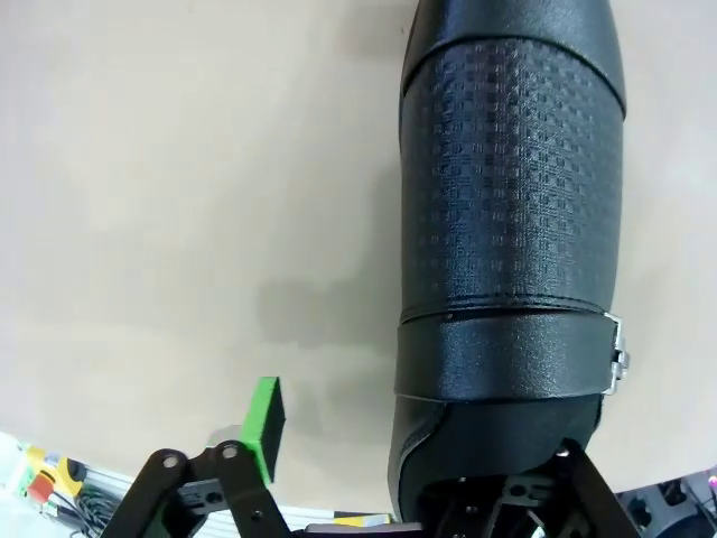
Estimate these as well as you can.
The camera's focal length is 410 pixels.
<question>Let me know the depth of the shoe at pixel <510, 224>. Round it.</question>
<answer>10 cm</answer>
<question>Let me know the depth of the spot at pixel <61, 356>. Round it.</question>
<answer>21 cm</answer>
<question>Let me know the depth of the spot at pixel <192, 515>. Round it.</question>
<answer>9 cm</answer>
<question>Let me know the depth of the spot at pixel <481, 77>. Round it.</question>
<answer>10 cm</answer>
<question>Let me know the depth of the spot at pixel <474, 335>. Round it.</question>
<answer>9 cm</answer>
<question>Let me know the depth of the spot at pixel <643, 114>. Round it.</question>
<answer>14 cm</answer>
